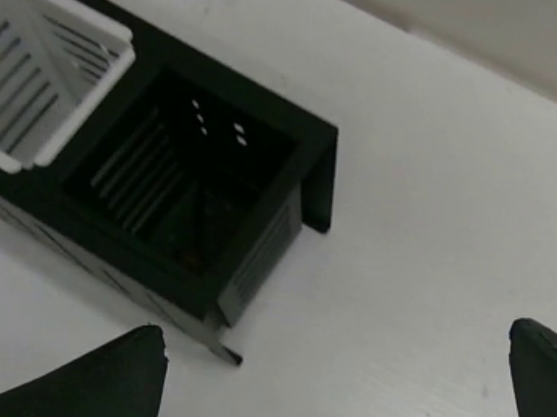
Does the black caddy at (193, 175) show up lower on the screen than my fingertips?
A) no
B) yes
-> A) no
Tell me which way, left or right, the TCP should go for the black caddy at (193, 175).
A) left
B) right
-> A) left
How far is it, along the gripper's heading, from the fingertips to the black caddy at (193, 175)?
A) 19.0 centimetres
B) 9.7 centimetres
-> A) 19.0 centimetres
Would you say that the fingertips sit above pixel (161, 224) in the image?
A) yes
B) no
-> B) no
